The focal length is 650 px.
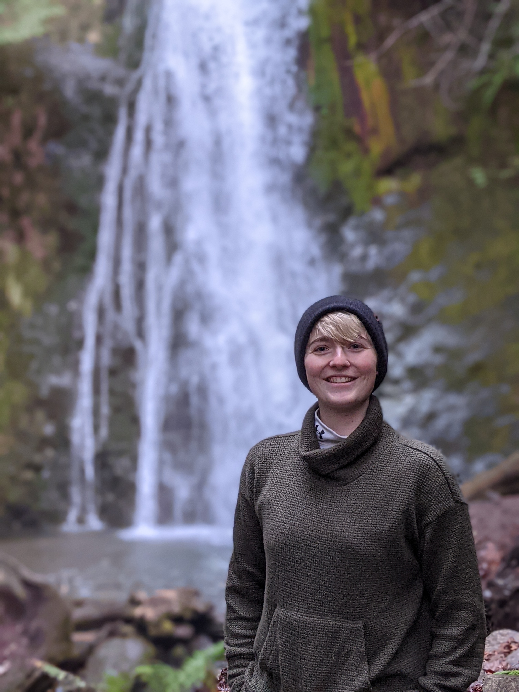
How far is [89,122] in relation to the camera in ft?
20.1

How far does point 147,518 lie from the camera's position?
5.73 metres

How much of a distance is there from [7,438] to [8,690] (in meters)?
2.30

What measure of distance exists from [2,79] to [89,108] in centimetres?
81

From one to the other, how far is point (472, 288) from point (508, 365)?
732 mm

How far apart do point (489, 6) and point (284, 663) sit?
6.17m

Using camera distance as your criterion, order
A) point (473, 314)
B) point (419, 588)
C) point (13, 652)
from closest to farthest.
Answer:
point (419, 588), point (13, 652), point (473, 314)

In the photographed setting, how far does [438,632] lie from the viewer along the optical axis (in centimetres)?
128

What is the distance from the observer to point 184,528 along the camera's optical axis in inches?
224

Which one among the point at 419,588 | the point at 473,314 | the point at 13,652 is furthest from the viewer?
the point at 473,314

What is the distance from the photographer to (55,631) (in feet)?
14.1

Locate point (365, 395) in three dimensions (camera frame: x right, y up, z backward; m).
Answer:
(0.22, -0.10, -1.38)

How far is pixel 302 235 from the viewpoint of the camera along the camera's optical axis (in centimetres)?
614

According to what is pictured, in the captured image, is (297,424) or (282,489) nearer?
(282,489)

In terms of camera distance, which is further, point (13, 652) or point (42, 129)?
point (42, 129)

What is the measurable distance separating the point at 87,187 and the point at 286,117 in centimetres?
197

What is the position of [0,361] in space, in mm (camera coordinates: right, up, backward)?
(-2316, -134, -5852)

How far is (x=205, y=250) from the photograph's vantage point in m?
6.25

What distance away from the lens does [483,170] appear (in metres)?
5.79

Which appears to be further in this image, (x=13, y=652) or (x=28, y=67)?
(x=28, y=67)

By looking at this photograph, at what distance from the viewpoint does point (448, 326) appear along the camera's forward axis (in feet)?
18.5

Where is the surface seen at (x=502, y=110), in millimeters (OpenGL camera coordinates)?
(2174, 2104, -5852)

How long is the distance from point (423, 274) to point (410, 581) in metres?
4.72
